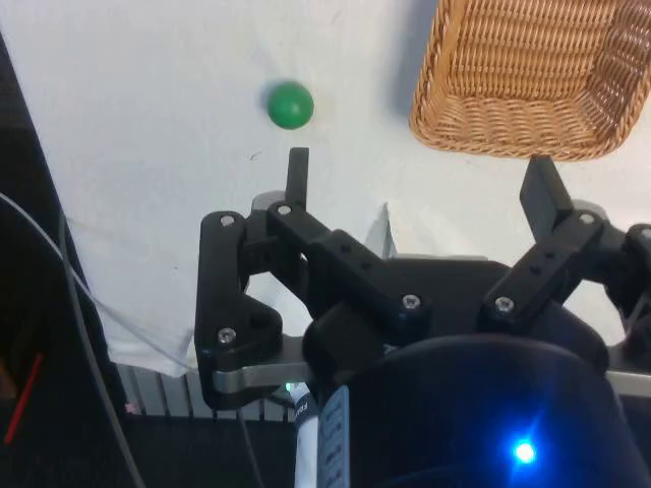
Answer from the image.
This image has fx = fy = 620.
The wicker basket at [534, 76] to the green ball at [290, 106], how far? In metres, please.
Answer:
0.224m
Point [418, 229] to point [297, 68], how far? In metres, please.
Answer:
0.243m
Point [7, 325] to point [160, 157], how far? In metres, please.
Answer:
0.883m
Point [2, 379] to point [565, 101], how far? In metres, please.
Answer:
1.157m
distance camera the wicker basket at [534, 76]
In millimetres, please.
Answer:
567mm
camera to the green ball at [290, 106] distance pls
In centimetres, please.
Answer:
57.0cm
